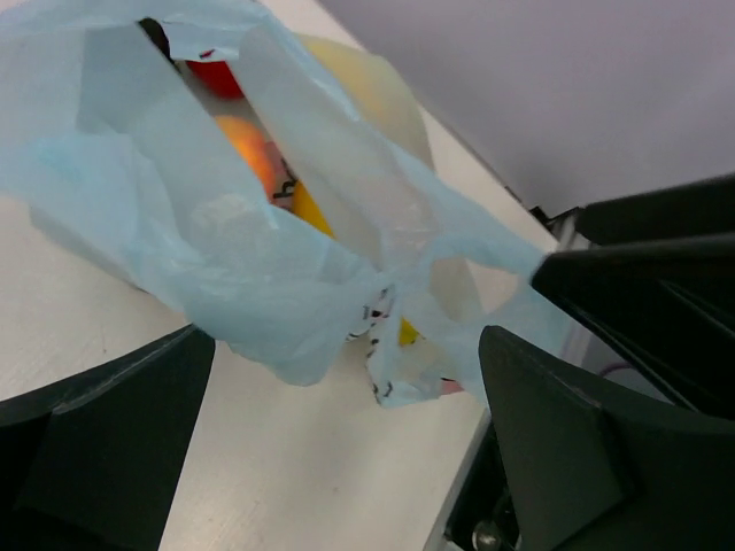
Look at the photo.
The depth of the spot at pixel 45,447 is 7 cm.
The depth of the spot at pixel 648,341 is 13 cm.
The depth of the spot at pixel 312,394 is 36 cm.
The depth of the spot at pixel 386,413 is 39 cm.
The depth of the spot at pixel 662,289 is 13 cm.
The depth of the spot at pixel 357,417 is 37 cm.
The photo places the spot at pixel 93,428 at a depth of 9 cm.
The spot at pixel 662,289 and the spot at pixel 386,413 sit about 29 cm from each other.
